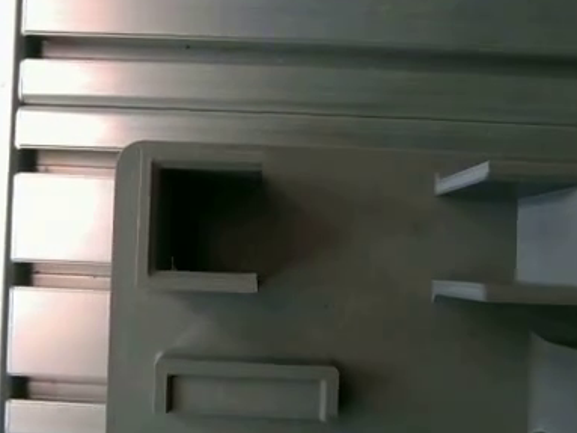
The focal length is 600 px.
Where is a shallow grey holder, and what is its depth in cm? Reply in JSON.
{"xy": [556, 199], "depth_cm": 17.5}
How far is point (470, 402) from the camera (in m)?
0.20
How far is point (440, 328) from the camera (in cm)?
19.9
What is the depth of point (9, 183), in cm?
21.1
